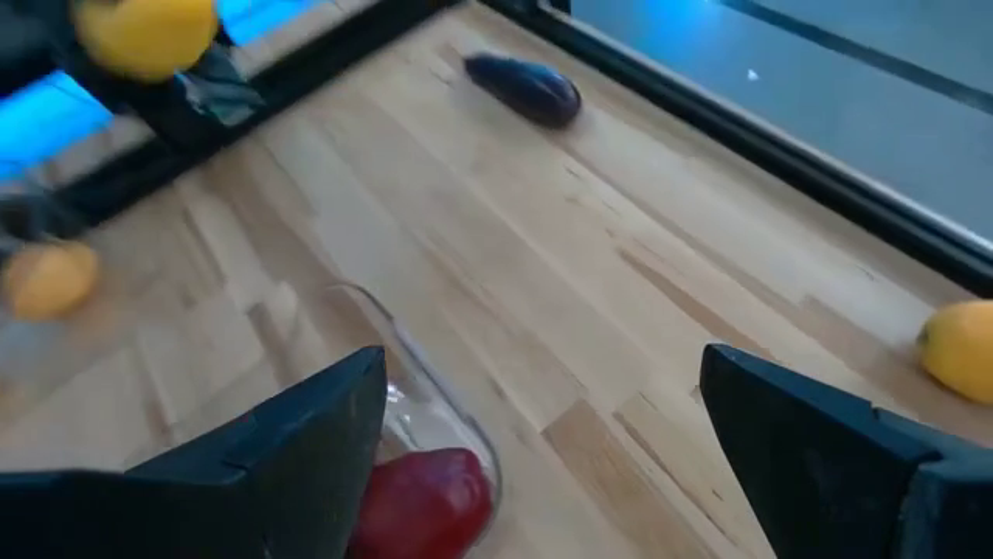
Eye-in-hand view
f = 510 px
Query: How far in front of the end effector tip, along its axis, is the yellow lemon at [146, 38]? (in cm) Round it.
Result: Around 18 cm to go.
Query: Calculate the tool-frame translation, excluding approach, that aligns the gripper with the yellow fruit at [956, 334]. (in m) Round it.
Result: Shift 0.24 m to the right and 0.07 m down.
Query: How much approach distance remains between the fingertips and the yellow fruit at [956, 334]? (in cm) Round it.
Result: The yellow fruit at [956, 334] is 16 cm ahead.
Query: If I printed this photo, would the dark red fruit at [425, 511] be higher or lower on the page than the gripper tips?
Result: The dark red fruit at [425, 511] is lower in the photo.
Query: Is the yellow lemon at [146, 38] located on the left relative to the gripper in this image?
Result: yes
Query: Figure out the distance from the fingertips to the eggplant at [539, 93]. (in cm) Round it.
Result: Around 40 cm, I'd say.
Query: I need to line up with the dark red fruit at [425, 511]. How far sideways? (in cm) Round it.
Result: 5 cm to the left, more or less.
